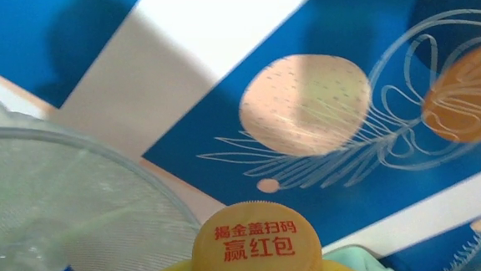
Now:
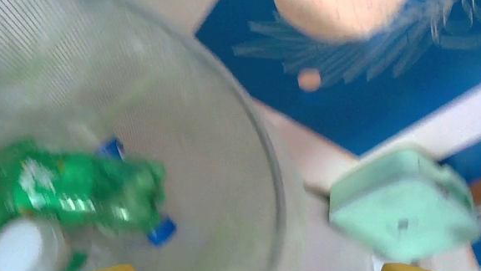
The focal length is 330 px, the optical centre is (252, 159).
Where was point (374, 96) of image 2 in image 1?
[327, 201]
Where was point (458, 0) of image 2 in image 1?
[400, 134]
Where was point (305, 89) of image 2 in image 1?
[263, 190]
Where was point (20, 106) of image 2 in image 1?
out of view
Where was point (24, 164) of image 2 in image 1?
out of view
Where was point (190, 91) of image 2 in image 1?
[153, 228]
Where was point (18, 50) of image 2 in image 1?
out of view
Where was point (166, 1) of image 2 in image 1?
[135, 108]
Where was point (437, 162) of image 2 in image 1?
[383, 257]
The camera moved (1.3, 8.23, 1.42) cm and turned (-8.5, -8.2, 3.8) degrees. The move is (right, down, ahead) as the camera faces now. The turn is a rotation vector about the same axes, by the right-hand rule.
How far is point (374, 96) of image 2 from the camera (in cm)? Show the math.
Same point in image 1: (327, 201)
Lens distortion: small
Without the rotation = (327, 201) rotated by (8.5, 8.2, -3.8) degrees = (379, 146)
Disparity in y = 146 - 96 = 50 px
Pixels from centre = 146 - 159 = -13 px
Depth = (focal length * move down - pixels from centre * move ahead) / disparity = (330 * 8.23 - (-13) * 1.42) / 50 = (2715.9 - (-18.46)) / 50 = 2734.36 / 50 = 54.7 cm
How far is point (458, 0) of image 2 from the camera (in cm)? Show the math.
Same point in image 1: (400, 134)
Lens distortion: small
Without the rotation = (400, 134) rotated by (8.5, 8.2, -3.8) degrees = (462, 67)
Disparity in y = 67 - 0 = 67 px
Pixels from centre = 67 - 159 = -92 px
Depth = (focal length * move down - pixels from centre * move ahead) / disparity = (330 * 8.23 - (-92) * 1.42) / 67 = (2715.9 - (-130.64)) / 67 = 2846.54 / 67 = 42.5 cm
